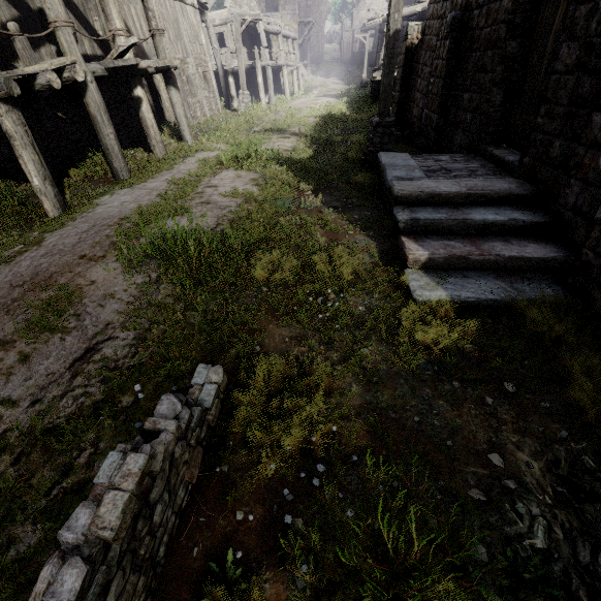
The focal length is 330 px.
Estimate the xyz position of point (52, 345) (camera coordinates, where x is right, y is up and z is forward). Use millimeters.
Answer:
(-2927, -530, 3838)

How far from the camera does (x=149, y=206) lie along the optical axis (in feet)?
23.0

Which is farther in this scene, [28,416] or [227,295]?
[227,295]

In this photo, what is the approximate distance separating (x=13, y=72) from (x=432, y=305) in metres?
8.58

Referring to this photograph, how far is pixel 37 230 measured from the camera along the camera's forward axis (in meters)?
6.24

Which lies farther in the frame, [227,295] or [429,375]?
[227,295]

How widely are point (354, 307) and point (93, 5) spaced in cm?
1396

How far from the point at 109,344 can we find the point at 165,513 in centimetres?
218

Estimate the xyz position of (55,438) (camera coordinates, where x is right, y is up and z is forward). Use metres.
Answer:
(-2.20, -1.24, 2.92)

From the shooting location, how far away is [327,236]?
6.18 m

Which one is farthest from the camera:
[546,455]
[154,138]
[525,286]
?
[154,138]

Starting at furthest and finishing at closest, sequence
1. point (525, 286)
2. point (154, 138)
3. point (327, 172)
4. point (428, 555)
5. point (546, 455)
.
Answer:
point (154, 138) > point (327, 172) > point (525, 286) > point (546, 455) > point (428, 555)

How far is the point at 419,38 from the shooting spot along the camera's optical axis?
1306 cm

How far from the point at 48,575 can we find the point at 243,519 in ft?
4.40

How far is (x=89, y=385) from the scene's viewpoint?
3.36m

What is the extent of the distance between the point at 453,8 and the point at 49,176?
449 inches

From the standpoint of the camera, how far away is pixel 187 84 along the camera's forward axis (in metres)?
17.0

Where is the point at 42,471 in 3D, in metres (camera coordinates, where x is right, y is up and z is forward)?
(-2.10, -1.40, 2.66)

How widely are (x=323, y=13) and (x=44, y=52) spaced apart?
64990mm

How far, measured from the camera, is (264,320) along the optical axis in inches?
173

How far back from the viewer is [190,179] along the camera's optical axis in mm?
8598

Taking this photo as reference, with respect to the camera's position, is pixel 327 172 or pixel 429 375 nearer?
pixel 429 375

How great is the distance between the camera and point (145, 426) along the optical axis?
2396mm
